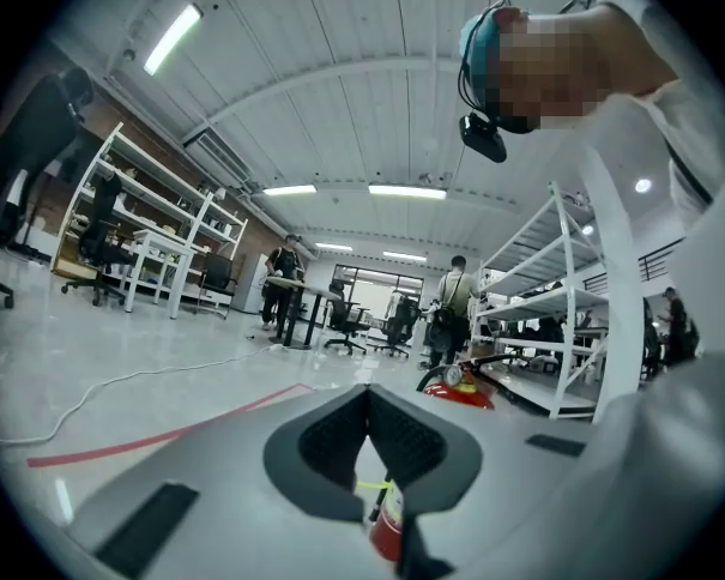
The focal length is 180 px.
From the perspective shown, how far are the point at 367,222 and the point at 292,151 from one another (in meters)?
2.29

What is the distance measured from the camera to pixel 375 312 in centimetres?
530.1

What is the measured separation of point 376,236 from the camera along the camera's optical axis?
4.79 metres

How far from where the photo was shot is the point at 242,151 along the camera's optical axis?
2443 millimetres

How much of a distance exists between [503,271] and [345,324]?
280.4cm

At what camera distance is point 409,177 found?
2592 millimetres

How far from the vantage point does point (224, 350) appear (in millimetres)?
1150

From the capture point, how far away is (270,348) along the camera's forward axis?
62.84 inches

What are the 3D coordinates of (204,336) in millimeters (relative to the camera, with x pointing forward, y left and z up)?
(1283, 1401, -396)

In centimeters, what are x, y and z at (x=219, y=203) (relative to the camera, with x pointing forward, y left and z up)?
(316.1, 310.6, 190.5)

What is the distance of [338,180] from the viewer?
3.01m

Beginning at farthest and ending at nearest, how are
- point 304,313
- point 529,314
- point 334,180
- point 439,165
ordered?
point 304,313, point 334,180, point 439,165, point 529,314

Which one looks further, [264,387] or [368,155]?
[368,155]

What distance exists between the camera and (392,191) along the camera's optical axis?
252.9cm

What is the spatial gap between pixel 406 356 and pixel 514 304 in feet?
6.94

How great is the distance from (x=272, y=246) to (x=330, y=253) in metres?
1.76

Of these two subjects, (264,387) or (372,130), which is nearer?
(264,387)
